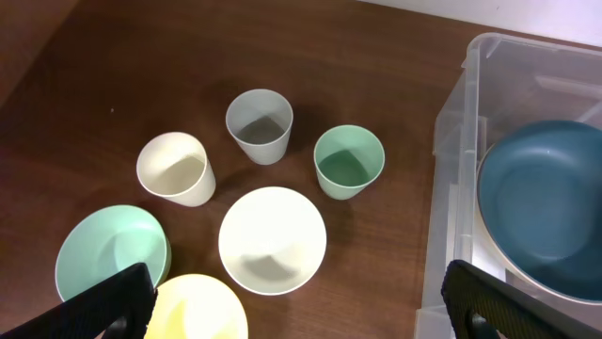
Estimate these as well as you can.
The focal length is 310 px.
Scanning sideways across the image, starting from which edge, left or right, would the white cup seen at (174,170) turn up sooner?
left
Which way in the image would the green cup seen at (350,151) need to slide to cover the white cup seen at (174,170), right or left?
left
